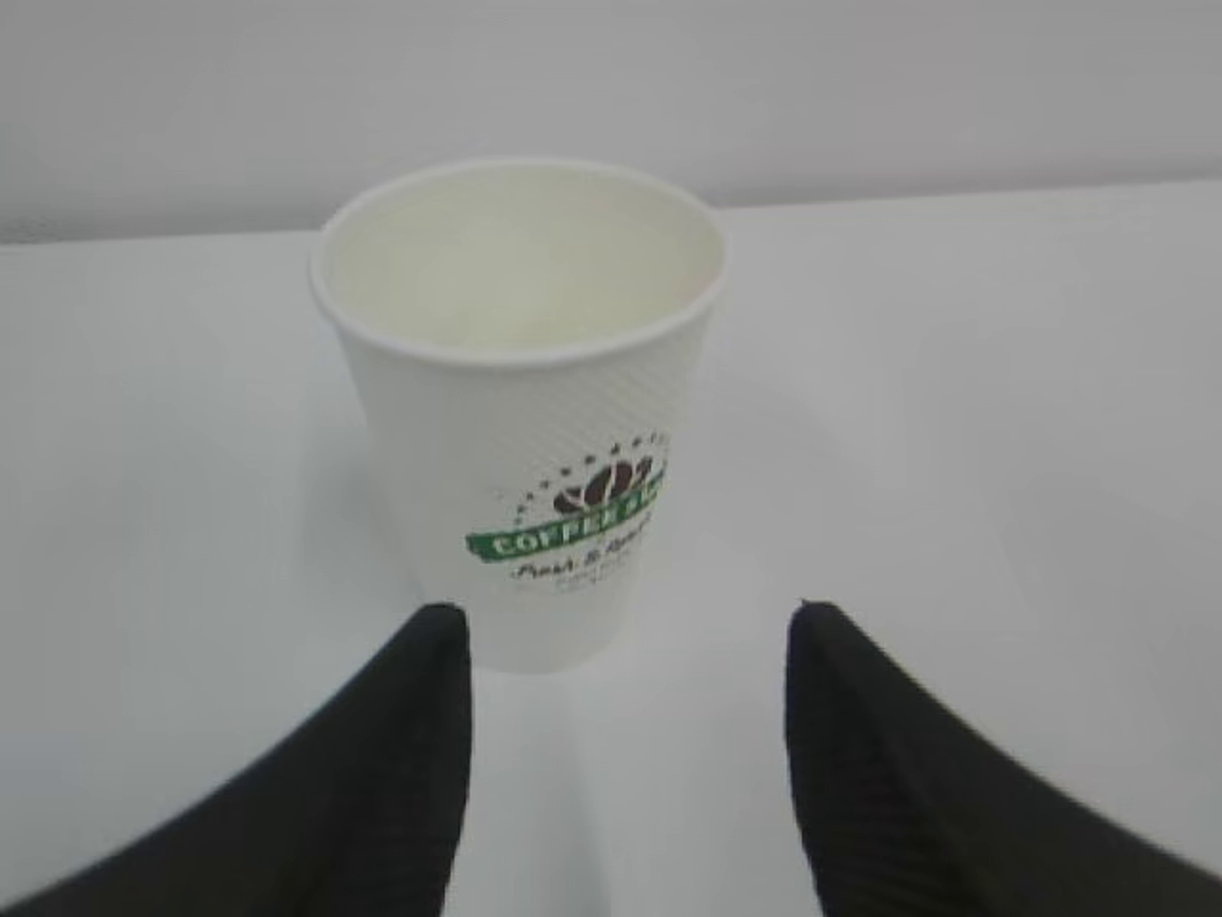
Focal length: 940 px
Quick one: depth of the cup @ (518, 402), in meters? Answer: 0.18 meters
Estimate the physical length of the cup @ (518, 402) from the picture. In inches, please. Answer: 4 inches
